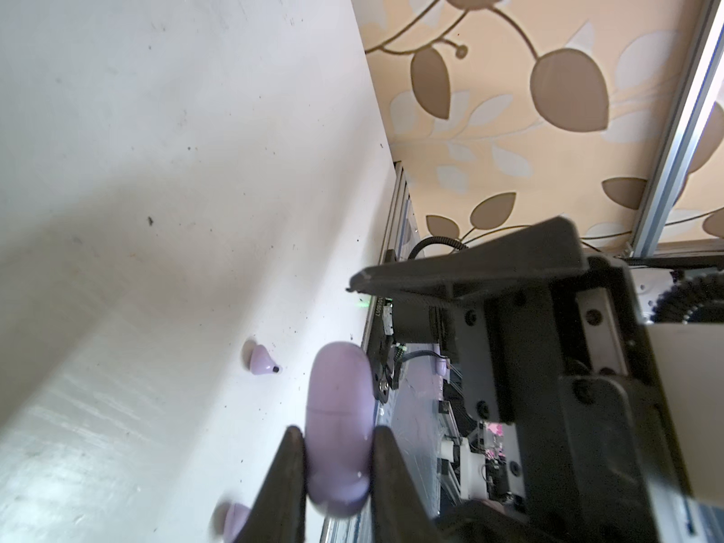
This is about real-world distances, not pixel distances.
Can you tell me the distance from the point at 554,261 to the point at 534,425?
6.6 centimetres

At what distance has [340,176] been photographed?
1.050ft

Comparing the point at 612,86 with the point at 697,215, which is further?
the point at 697,215

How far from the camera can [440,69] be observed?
1.602ft

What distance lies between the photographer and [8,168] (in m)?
0.086

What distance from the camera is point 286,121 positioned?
23.3 centimetres

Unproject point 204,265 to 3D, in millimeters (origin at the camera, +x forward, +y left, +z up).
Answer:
(152, 83, 3)

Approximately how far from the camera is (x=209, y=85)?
0.535 ft

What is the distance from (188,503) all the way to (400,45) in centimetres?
56.2

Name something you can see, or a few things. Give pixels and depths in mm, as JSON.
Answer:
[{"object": "lavender charging case", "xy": [340, 399], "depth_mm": 84}]

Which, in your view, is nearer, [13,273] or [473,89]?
[13,273]

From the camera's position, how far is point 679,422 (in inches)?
4.19

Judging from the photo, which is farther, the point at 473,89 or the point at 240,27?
the point at 473,89

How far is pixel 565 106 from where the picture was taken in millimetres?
495

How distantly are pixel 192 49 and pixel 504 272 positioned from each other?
183mm

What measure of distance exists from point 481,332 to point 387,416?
292mm

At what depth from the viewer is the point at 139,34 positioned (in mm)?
128

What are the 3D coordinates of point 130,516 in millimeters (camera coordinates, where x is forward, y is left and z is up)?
(112, 91, -90)
